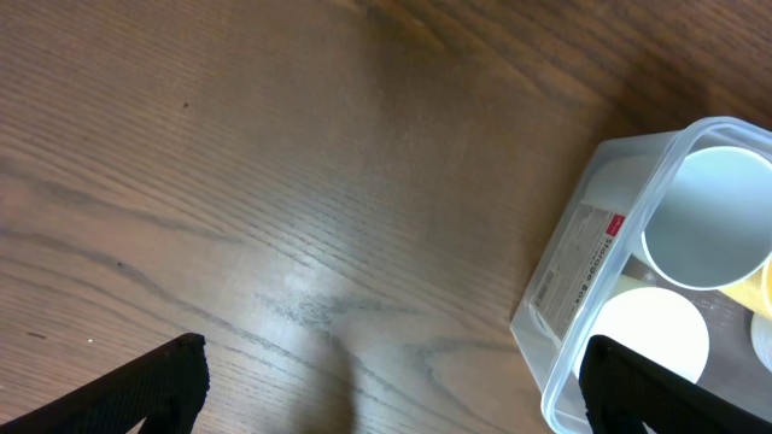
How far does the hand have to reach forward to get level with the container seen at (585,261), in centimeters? Close to 12.1 cm.
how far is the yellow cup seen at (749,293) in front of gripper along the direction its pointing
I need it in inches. Around 4.3 in forward.
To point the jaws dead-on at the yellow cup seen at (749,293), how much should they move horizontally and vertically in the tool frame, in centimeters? The gripper should go 20.7 cm to the right and 6.4 cm down.
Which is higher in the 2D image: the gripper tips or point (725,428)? In the 2D image, the gripper tips appear higher than point (725,428).
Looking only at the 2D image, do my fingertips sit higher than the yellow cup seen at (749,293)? No.
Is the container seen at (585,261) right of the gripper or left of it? Hmm, right.
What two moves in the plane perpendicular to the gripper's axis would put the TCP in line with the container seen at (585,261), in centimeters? In the gripper's own frame, pointing the fingers straight at the container seen at (585,261) calls for a shift of 11.4 cm to the right and 4.9 cm down.
